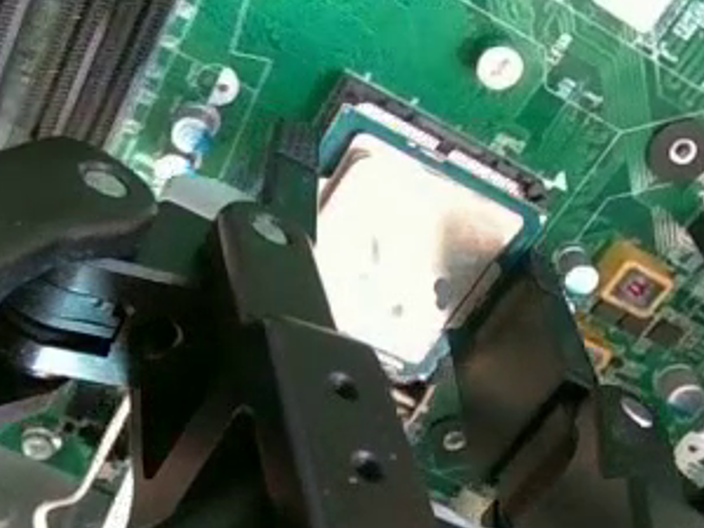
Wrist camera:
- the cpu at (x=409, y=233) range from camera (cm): 15.1
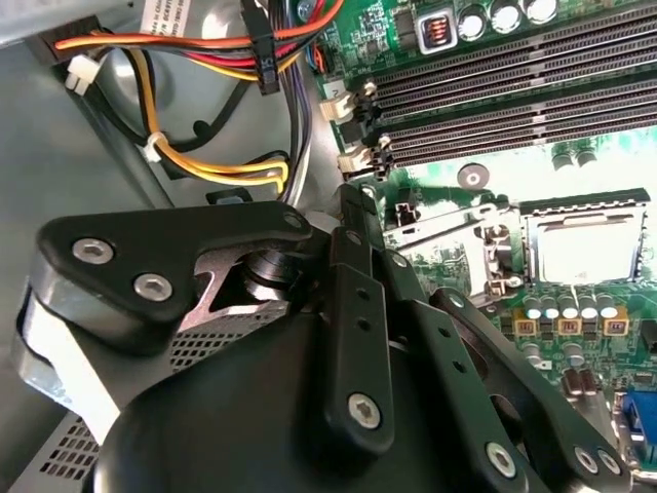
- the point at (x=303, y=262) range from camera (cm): 11.5
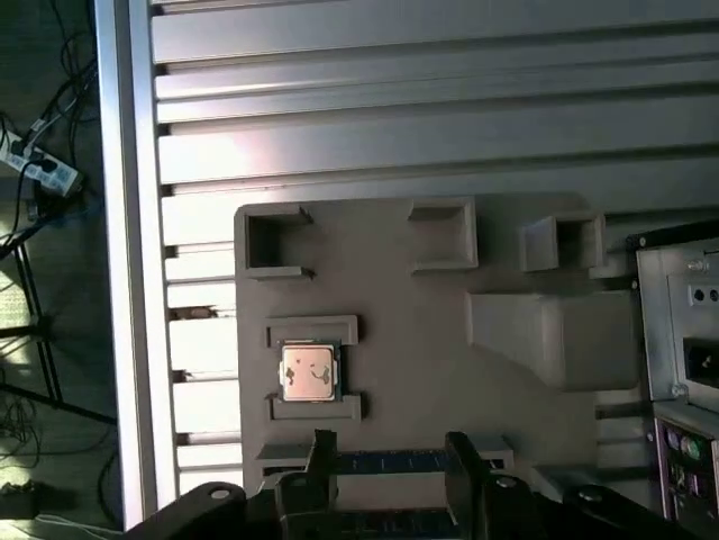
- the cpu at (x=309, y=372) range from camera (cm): 25.9
